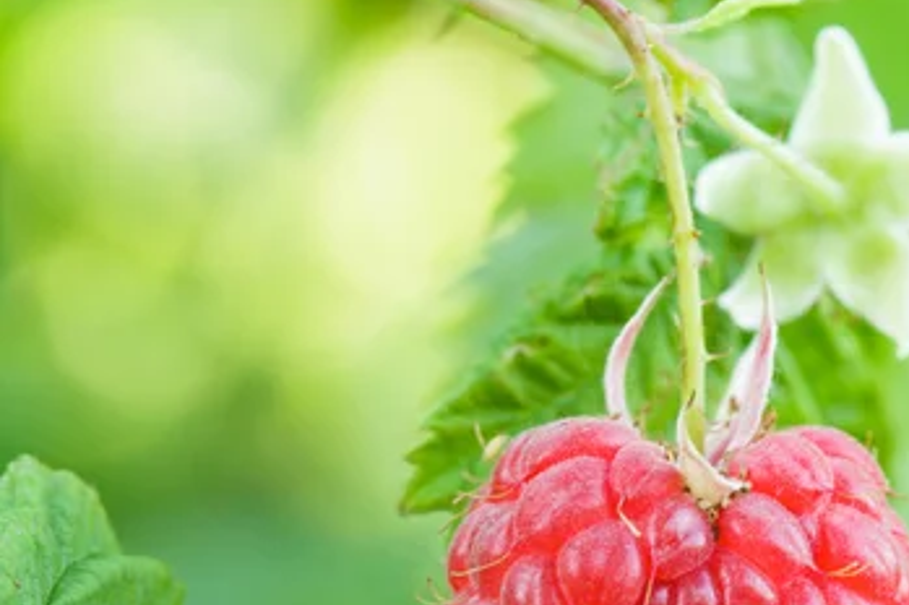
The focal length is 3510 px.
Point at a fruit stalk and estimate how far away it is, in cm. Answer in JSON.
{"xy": [678, 238], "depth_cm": 14.1}
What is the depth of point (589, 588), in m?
0.138
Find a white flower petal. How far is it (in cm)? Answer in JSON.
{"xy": [881, 282], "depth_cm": 15.6}
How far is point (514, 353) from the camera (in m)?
0.149
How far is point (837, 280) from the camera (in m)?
0.156
